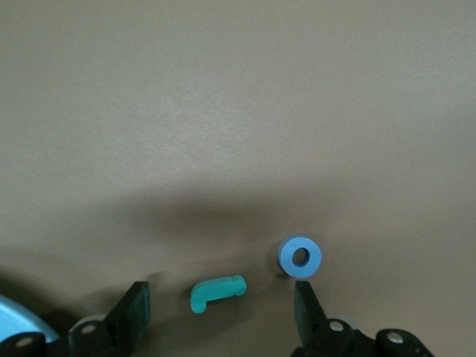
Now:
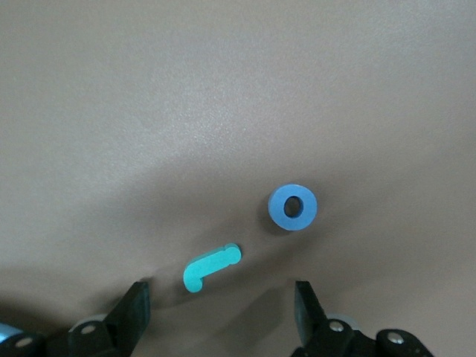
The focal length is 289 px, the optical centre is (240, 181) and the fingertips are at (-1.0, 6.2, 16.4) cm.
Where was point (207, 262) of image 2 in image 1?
[214, 288]
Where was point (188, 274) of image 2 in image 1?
[195, 294]
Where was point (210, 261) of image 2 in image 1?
[217, 288]
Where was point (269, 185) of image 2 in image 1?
[281, 233]
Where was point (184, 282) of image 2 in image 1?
[190, 301]
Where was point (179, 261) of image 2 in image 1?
[188, 280]
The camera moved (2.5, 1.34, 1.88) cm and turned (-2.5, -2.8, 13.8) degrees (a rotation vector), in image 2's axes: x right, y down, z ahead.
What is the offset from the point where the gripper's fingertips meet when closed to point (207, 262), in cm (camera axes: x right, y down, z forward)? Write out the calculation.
Same point in image 1: (214, 288)
Lens distortion: small
Corrected for the turn = (214, 288) rotated by (2.5, 2.8, -13.8) degrees = (253, 275)
Parallax in x = 253 − 207 = 46 px
Pixels from centre = 253 − 240 = 13 px
Depth = (focal length × move right − pixels from centre × move ahead) / parallax = (289 × 2.5 − 13 × 1.88) / 46 = (722.5 − 24.44) / 46 = 698.06 / 46 = 15.2 cm
Right of the camera = (x − centre x) × depth / focal length = (207 − 240) × 15.2 / 289 = -1.7 cm
Down from the camera = (y − centre y) × depth / focal length = (262 − 181) × 15.2 / 289 = 4.3 cm
Offset = (right, down, depth) − fingertips = (-1.7, 4.3, 15.2) − (-1.0, 6.2, 16.4) = (-0.7, -1.9, -1.2) cm
Between the fingers? no
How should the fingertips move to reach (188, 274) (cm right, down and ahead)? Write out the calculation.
Same point in image 1: (195, 294)
Lens distortion: small
Corrected for the turn = (195, 294) rotated by (2.5, 2.8, -13.8) degrees = (236, 285)
Parallax in x = 236 − 188 = 48 px
Pixels from centre = 236 − 240 = -4 px
Depth = (focal length × move right − pixels from centre × move ahead) / parallax = (289 × 2.5 − (-4) × 1.88) / 48 = (722.5 − (-7.52)) / 48 = 730.02 / 48 = 15.2 cm
Right of the camera = (x − centre x) × depth / focal length = (188 − 240) × 15.2 / 289 = -2.7 cm
Down from the camera = (y − centre y) × depth / focal length = (274 − 181) × 15.2 / 289 = 4.9 cm
Offset = (right, down, depth) − fingertips = (-2.7, 4.9, 15.2) − (-1.0, 6.2, 16.4) = (-1.7, -1.3, -1.2) cm
Between the fingers? maybe
